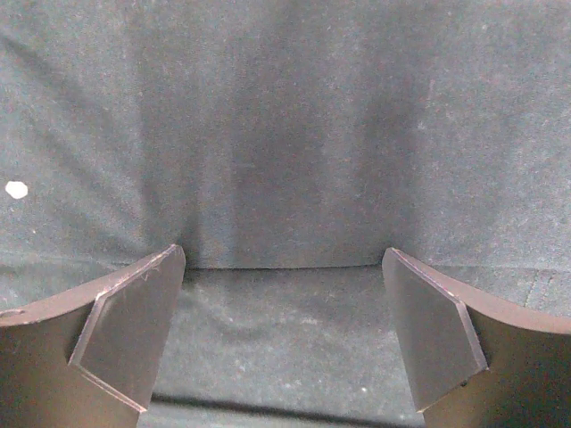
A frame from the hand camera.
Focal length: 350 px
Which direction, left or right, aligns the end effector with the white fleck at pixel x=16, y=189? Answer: left
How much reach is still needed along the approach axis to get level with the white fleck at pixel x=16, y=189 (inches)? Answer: 0.7
